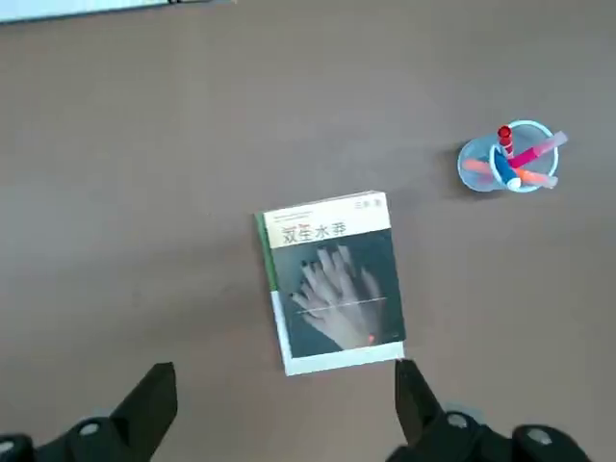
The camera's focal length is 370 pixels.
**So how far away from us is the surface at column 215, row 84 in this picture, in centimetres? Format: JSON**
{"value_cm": 54.0}

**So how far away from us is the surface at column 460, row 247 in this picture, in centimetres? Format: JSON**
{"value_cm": 57.3}

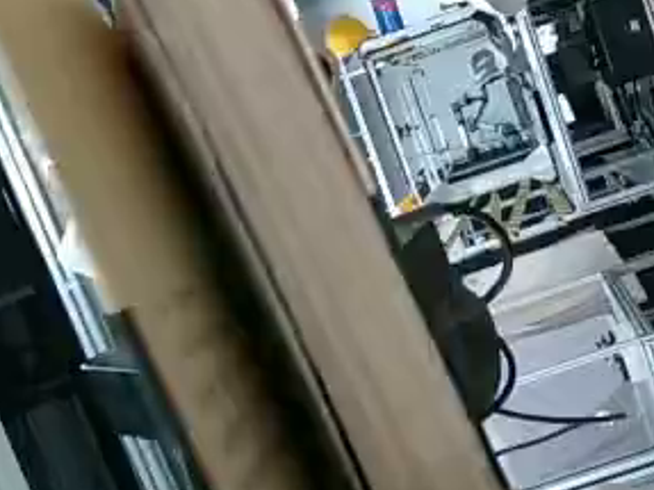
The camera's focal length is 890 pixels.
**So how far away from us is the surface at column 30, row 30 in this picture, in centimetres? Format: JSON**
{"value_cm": 11.8}

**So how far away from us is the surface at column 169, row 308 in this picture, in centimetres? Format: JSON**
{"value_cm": 11.9}

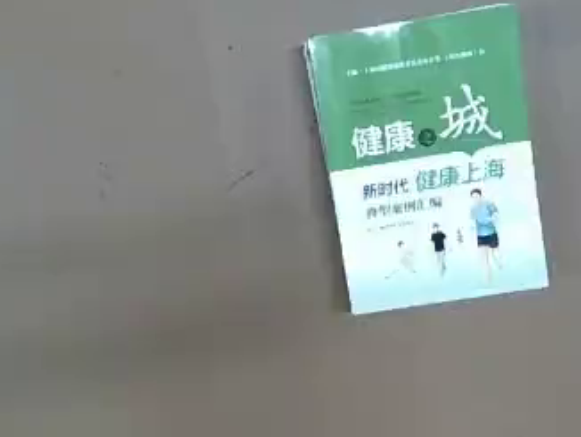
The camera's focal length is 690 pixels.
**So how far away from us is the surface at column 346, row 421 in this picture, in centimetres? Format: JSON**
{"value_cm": 65.9}

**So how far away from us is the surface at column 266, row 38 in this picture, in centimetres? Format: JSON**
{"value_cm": 60.8}

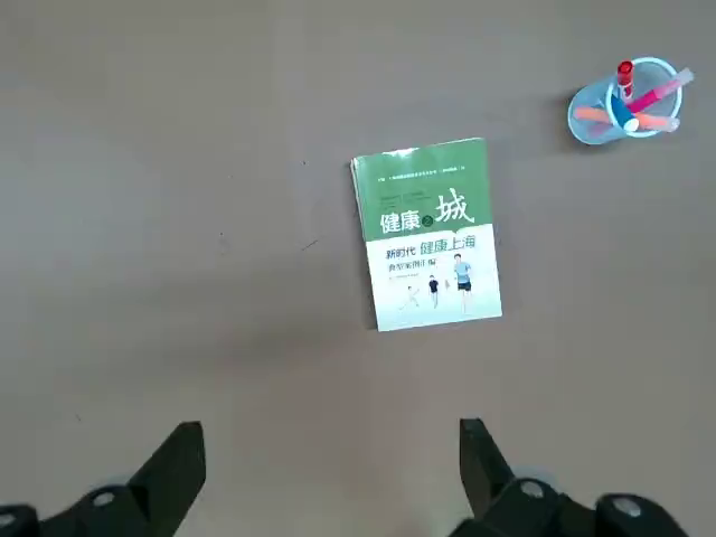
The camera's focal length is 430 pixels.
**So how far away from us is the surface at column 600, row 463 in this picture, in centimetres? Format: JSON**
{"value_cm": 68.1}

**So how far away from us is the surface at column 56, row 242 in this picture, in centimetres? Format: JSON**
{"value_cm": 61.9}

